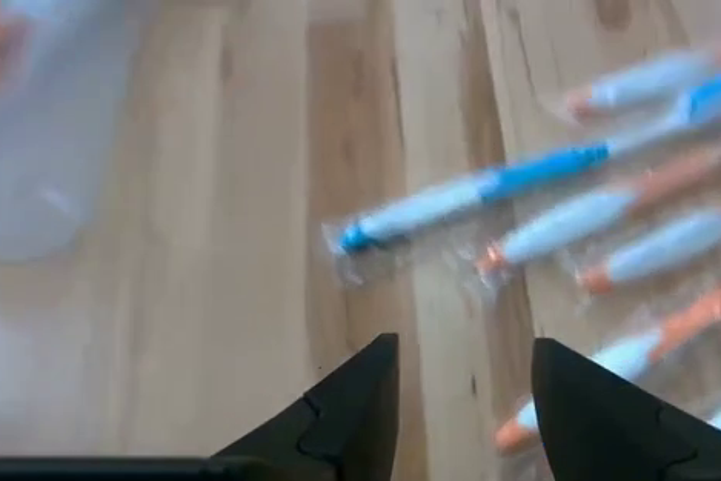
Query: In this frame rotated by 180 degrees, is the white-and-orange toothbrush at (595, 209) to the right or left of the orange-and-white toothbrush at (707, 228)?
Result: right
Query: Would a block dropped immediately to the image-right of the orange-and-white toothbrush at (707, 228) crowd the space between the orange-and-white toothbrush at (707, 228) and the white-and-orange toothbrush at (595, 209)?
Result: no
